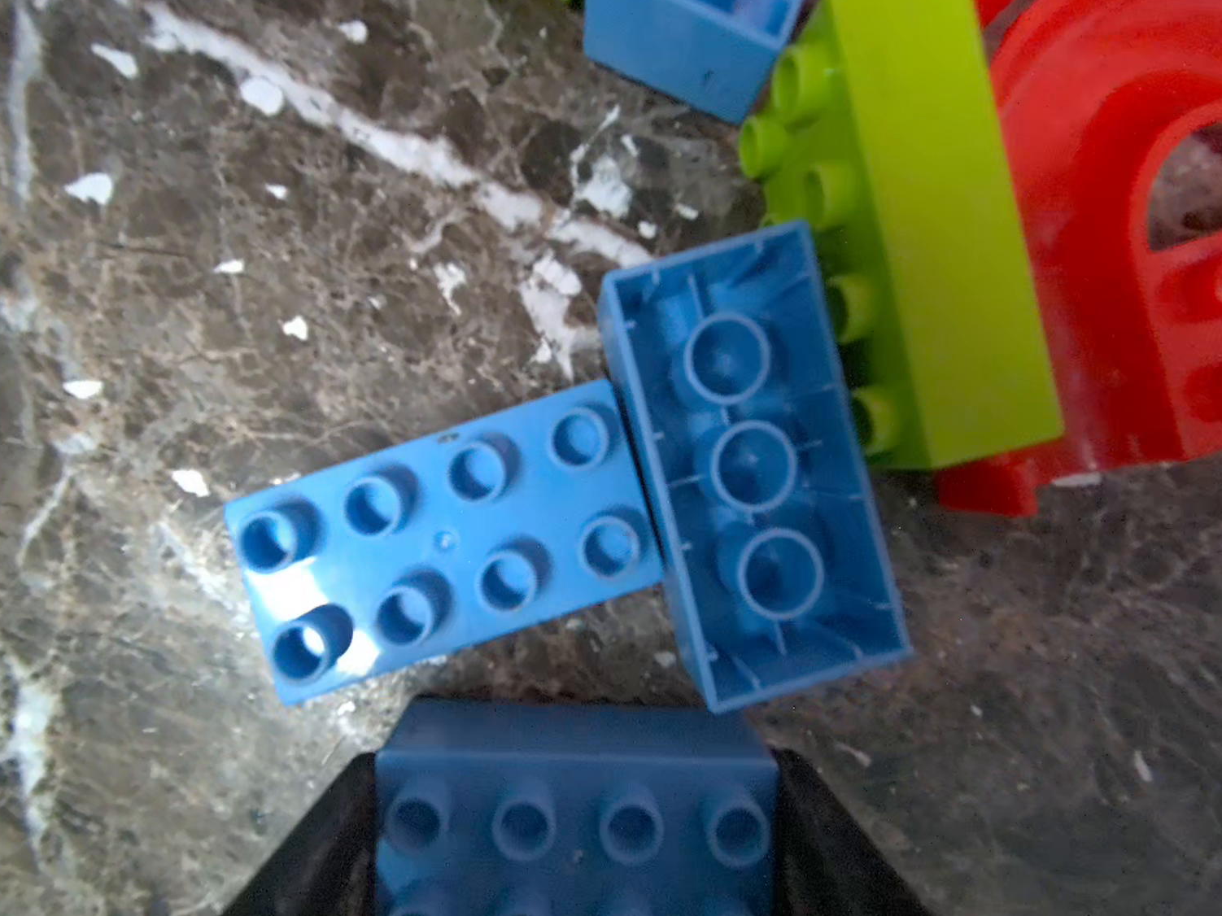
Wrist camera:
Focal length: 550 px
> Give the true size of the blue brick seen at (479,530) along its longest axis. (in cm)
around 6.2 cm
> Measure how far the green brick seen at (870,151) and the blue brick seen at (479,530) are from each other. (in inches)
3.0 in
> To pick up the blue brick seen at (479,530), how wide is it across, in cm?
Approximately 3.1 cm.
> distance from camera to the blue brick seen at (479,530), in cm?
I'd say 8.6 cm.
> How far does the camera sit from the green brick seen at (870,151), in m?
The depth is 0.075 m.
